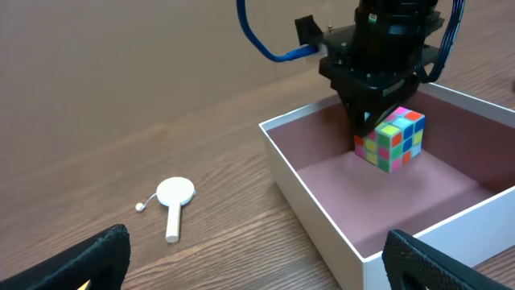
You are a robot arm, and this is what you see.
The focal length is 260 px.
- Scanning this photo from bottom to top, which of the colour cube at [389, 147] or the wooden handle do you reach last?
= the colour cube
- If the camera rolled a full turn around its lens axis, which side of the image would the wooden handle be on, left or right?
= left
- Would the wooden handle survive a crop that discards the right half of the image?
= yes
